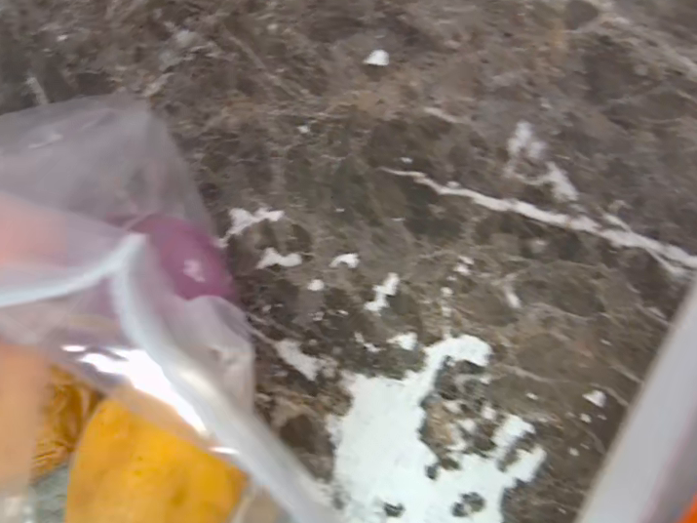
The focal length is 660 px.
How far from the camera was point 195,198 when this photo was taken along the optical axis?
34.7 centimetres

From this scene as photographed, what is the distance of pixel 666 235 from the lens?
29.1cm

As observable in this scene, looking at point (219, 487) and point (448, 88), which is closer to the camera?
point (219, 487)

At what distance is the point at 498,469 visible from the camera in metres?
0.28

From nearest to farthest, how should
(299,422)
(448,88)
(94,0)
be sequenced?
(299,422)
(448,88)
(94,0)

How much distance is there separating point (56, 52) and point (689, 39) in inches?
13.45

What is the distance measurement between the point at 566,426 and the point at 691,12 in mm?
196

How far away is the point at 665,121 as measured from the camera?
303 mm

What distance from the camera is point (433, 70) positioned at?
0.34 metres

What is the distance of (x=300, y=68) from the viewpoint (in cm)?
35.2

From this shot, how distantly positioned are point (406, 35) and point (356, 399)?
0.578 feet

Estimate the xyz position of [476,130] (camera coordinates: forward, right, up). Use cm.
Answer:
(32.2, 6.4, 6.0)

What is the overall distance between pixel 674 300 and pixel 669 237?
0.088ft

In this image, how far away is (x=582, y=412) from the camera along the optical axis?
28.2cm

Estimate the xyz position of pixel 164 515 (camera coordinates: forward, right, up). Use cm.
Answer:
(24.6, -6.8, -8.9)

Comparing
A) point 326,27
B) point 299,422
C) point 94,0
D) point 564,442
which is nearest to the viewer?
point 564,442

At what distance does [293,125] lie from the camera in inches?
13.59

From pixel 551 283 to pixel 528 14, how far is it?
131 millimetres

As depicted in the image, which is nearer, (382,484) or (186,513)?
(186,513)

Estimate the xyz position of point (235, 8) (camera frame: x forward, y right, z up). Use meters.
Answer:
(0.370, -0.062, 0.131)

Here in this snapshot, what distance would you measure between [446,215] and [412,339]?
58mm

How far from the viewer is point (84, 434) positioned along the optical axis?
26.2 centimetres

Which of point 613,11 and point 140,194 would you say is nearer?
point 613,11
